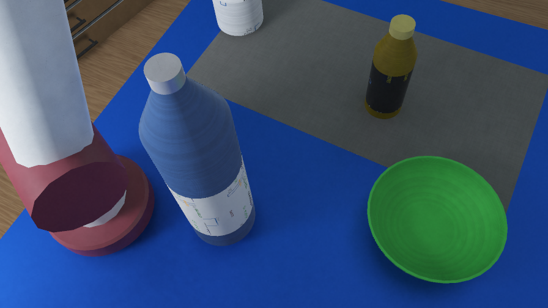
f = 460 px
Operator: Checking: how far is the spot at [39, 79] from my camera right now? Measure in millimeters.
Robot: About 387 millimeters from the camera.
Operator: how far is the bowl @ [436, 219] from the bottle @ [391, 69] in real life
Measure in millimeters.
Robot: Just about 207 millimeters.
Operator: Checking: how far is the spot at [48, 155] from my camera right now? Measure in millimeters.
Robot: Roughly 457 millimeters.
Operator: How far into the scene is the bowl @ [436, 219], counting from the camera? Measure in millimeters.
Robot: Maybe 605 millimeters.
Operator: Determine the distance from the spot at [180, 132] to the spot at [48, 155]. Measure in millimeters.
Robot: It's about 161 millimeters.
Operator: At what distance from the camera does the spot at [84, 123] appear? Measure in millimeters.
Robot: 469 millimeters.
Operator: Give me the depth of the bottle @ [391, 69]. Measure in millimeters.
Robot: 594 millimeters, roughly.
